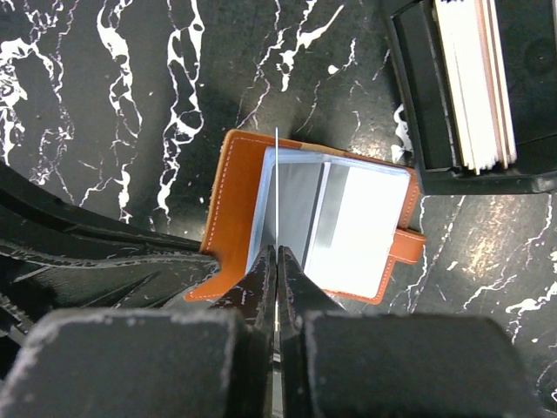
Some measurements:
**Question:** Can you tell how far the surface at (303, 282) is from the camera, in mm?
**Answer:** Around 102 mm.

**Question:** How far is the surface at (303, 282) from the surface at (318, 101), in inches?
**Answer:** Around 6.5 in.

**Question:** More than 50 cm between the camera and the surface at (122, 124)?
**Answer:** No.

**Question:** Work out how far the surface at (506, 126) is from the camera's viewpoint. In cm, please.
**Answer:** Around 17.0 cm.

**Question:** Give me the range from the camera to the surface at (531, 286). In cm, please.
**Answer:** Around 24.5 cm.

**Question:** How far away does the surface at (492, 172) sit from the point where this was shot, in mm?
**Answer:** Around 177 mm.

